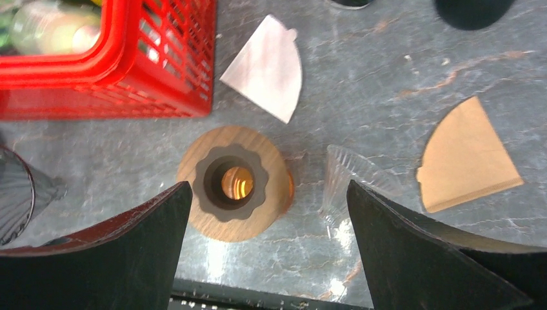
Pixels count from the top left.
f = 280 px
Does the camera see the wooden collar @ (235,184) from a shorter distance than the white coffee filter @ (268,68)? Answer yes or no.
yes
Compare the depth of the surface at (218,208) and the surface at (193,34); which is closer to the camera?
surface at (218,208)
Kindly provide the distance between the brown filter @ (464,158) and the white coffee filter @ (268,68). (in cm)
27.9
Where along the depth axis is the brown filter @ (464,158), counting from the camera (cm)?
34.0
